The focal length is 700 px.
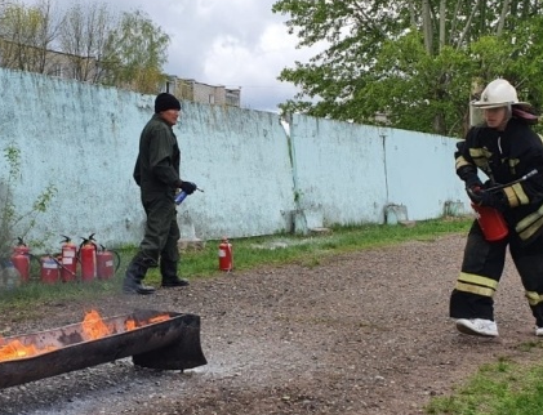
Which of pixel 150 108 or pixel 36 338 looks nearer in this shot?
pixel 36 338

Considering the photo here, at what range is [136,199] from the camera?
10.3 m

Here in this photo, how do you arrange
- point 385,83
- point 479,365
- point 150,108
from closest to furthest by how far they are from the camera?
1. point 479,365
2. point 150,108
3. point 385,83

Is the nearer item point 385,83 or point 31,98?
point 31,98

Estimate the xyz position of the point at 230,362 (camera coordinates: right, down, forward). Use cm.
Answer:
(-30, 112, 501)

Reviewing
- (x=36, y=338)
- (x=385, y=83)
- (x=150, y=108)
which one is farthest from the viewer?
(x=385, y=83)

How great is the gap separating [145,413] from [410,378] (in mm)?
1844

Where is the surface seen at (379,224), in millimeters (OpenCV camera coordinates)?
(2605, 431, 16894)

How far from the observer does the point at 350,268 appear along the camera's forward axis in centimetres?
996

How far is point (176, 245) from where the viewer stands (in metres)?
7.92

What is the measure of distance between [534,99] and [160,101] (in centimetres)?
1718

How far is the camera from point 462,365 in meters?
5.01

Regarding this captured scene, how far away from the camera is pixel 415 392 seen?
14.4 ft

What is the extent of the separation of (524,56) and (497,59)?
966 millimetres

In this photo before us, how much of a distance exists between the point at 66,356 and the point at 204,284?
4.54m

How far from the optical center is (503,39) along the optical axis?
2125 cm

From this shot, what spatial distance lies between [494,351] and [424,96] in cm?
1853

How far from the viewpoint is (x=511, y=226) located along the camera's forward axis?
5792mm

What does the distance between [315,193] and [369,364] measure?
32.4ft

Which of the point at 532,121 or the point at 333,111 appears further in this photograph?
the point at 333,111

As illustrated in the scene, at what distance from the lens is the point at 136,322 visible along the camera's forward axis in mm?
4603

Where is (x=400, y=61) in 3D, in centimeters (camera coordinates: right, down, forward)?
(388, -438, 2145)

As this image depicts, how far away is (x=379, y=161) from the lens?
56.5 ft
